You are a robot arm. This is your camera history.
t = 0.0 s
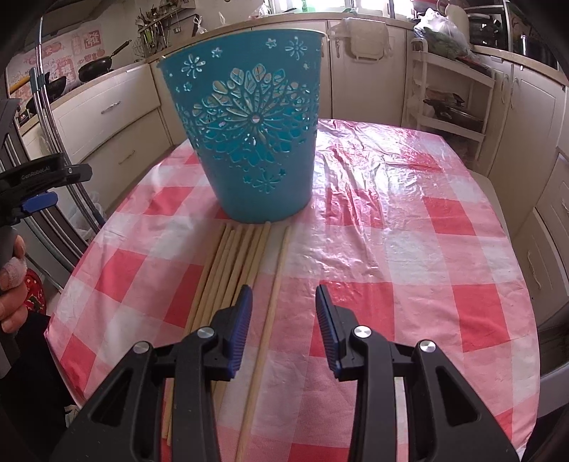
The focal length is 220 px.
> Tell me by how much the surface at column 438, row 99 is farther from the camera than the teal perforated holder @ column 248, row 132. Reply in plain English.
The depth gap between the teal perforated holder @ column 248, row 132 and the farther surface at column 438, row 99 is 539 millimeters.
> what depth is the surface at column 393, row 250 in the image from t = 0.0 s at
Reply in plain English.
The surface at column 393, row 250 in the image from t = 0.0 s is at a depth of 165 millimeters.
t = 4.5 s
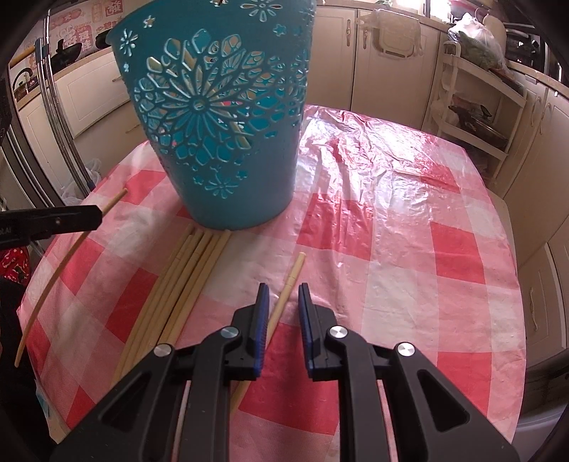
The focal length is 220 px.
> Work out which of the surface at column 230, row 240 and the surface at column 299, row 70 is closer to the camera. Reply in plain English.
Of the surface at column 230, row 240 and the surface at column 299, row 70, the camera is closer to the surface at column 299, row 70.
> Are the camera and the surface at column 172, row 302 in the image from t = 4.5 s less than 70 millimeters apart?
No.
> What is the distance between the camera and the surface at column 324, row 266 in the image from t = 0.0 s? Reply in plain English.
The z-distance from the camera to the surface at column 324, row 266 in the image from t = 0.0 s is 163 millimeters.
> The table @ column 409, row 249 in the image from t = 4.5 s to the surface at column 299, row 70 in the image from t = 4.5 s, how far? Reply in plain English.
The table @ column 409, row 249 in the image from t = 4.5 s and the surface at column 299, row 70 in the image from t = 4.5 s are 142 millimeters apart.
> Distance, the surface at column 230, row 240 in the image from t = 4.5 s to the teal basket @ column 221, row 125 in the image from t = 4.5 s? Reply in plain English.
The surface at column 230, row 240 in the image from t = 4.5 s and the teal basket @ column 221, row 125 in the image from t = 4.5 s sit about 85 millimeters from each other.
